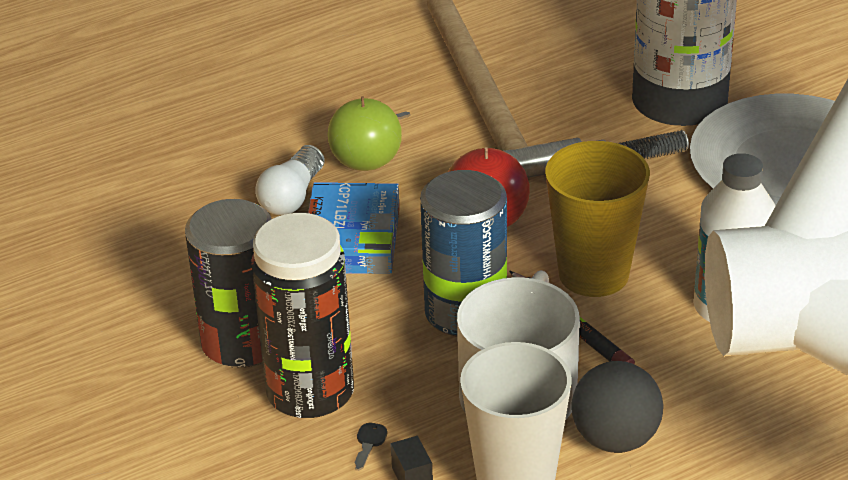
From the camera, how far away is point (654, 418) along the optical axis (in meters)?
1.337

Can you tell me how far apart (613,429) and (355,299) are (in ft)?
0.914

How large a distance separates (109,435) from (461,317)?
0.918ft

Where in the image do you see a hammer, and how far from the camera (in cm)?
(489, 92), 169.2 cm

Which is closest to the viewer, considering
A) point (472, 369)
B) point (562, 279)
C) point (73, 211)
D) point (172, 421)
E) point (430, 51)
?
point (472, 369)

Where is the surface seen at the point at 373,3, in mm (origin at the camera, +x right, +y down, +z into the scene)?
(-51, -237, 1865)

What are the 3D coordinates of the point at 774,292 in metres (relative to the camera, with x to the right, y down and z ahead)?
(0.215, 0.032, 1.139)

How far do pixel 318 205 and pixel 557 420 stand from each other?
383 millimetres

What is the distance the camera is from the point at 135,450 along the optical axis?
1385mm

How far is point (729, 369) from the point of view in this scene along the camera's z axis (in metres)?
1.434

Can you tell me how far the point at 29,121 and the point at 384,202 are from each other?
37.5 centimetres

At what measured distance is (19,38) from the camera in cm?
183.4

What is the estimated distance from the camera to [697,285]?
4.836 ft

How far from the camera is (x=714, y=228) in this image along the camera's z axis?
1.421 m

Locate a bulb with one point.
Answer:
(288, 181)

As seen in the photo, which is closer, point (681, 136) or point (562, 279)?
point (562, 279)

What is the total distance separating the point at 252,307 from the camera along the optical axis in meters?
1.412

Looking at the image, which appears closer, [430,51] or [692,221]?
[692,221]

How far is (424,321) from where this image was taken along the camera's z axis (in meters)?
1.488
